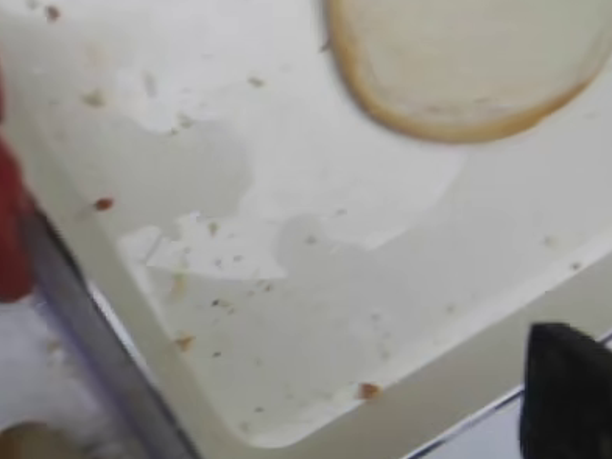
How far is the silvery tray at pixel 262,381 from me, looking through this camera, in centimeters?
About 24.2 centimeters.

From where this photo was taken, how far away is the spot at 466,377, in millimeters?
Estimated at 250 millimeters.

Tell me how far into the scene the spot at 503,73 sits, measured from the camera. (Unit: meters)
Close to 0.243 meters.

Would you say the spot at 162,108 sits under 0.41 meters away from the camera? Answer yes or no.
yes

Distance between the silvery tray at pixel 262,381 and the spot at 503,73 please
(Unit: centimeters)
12.3 centimeters or so.

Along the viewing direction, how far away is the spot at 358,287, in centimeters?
That's 24.5 centimeters.

